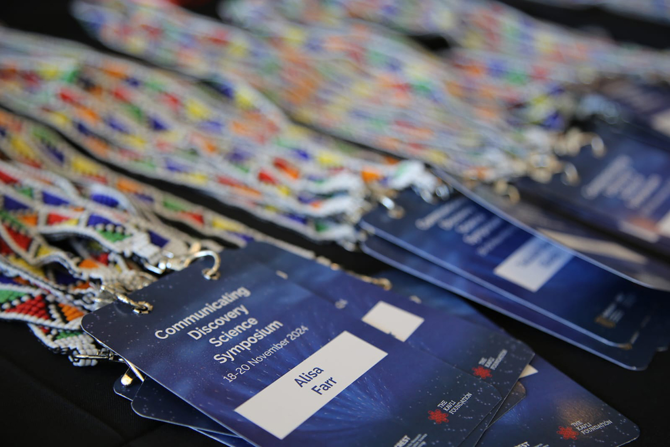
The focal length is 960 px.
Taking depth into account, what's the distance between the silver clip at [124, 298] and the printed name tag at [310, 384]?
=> 4.0 inches
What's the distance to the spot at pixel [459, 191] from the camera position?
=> 23.1 inches
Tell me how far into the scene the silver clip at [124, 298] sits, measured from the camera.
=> 18.3 inches
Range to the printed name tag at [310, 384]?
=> 17.1 inches
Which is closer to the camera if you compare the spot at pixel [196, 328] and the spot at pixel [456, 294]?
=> the spot at pixel [196, 328]
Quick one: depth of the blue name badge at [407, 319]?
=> 19.4 inches
